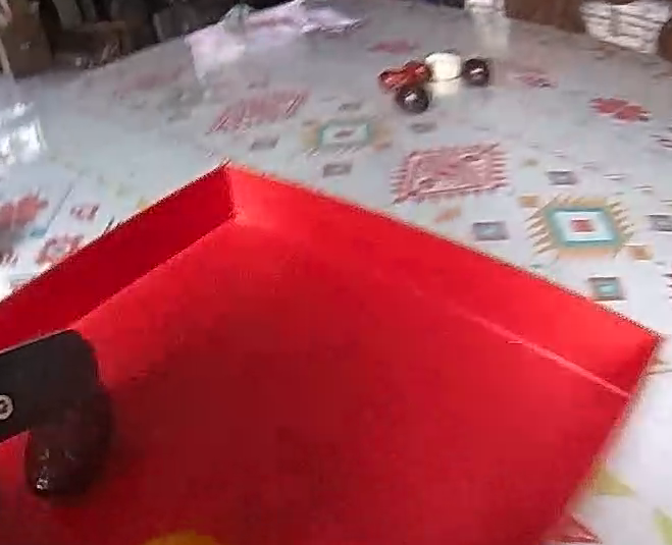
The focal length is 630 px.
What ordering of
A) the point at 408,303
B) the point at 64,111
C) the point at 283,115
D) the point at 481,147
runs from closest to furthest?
the point at 408,303 → the point at 481,147 → the point at 283,115 → the point at 64,111

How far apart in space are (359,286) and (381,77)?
0.285 meters

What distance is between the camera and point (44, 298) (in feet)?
0.877

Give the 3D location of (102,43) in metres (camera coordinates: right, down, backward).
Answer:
(-1.401, -1.547, -3.677)

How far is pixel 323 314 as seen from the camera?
0.901 ft

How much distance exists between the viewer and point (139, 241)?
30.3 cm

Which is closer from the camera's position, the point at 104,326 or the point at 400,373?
the point at 400,373

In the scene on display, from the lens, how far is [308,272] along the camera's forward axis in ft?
0.984

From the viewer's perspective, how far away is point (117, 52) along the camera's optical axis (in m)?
3.608

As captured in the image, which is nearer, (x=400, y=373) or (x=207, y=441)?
(x=207, y=441)

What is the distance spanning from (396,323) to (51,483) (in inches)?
6.03

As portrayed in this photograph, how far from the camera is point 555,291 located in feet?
0.763

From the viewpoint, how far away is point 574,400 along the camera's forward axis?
0.744 ft

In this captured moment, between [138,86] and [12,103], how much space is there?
3222 mm

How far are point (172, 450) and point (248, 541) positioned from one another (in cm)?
5.0

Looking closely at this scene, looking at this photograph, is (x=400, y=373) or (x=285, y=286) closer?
(x=400, y=373)

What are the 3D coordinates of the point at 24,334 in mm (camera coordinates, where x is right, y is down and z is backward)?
(-143, 25, -263)

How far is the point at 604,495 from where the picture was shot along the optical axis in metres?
0.195

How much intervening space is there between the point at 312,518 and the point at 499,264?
123mm

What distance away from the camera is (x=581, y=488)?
7.70 inches

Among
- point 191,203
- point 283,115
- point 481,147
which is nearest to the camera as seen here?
point 191,203

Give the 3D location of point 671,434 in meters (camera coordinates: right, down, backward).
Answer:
(0.134, 0.054, -0.215)

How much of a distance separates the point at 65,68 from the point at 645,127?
3.933m
